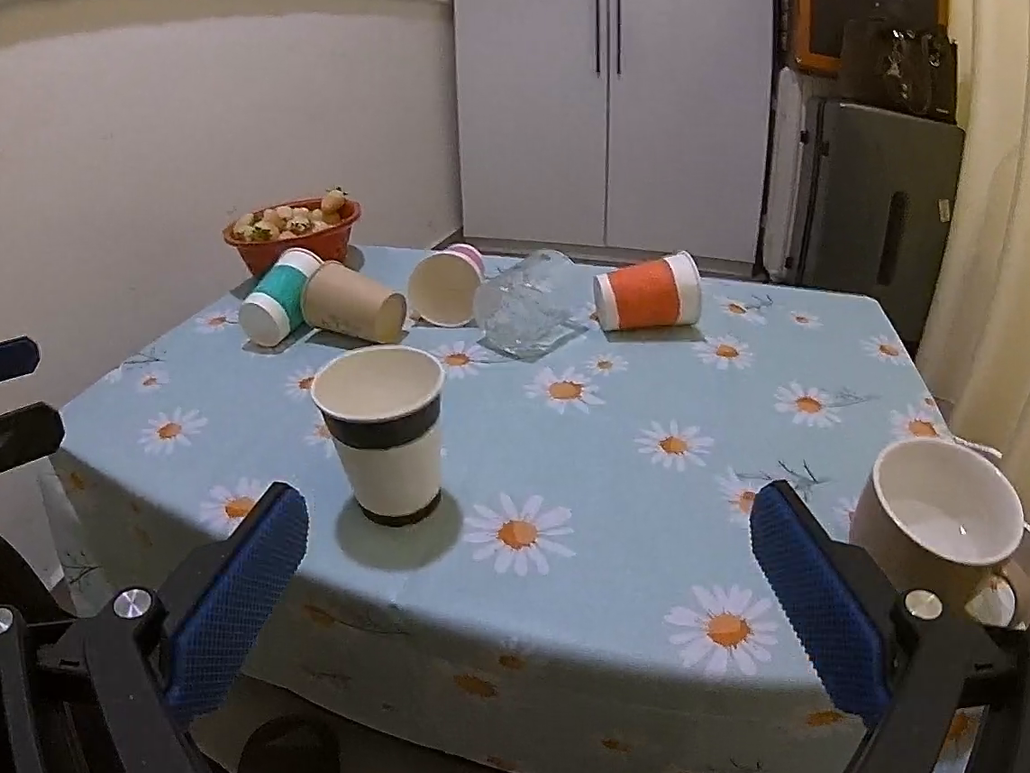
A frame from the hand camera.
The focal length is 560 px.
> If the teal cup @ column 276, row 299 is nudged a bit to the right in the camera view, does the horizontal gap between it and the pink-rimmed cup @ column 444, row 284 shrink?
Yes.
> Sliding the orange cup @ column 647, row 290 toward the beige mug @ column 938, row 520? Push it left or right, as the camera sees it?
Right.
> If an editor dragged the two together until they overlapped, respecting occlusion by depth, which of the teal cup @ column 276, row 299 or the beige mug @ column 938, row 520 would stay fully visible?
The beige mug.
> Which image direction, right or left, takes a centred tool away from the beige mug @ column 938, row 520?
Left.
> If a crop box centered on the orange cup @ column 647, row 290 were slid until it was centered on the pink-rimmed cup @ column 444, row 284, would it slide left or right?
Left.
